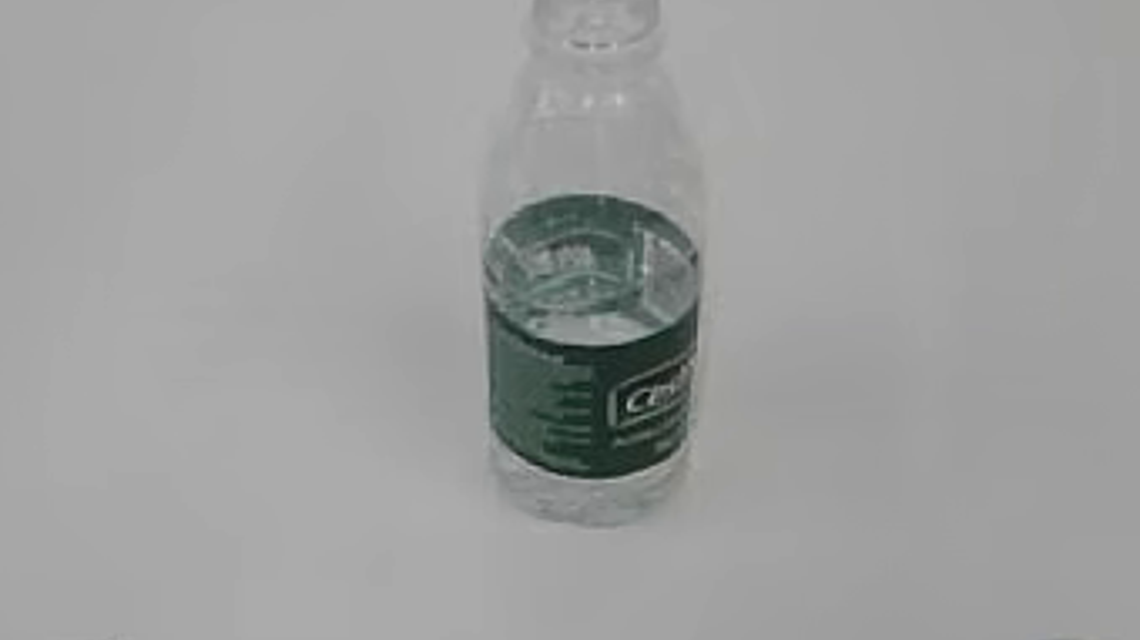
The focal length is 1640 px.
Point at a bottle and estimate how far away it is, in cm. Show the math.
Position in the image: (598, 175)
Opposite edges: (484, 229), (702, 229)
Size in the image = 702 - 484 = 218 px
True size ≈ 5.5 cm
Distance from the camera = focal length * true size / size in the image = 1640 * 5.5 / 218 = 41.4 cm
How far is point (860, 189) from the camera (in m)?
0.570
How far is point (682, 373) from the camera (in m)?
0.439
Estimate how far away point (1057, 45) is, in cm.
62.1
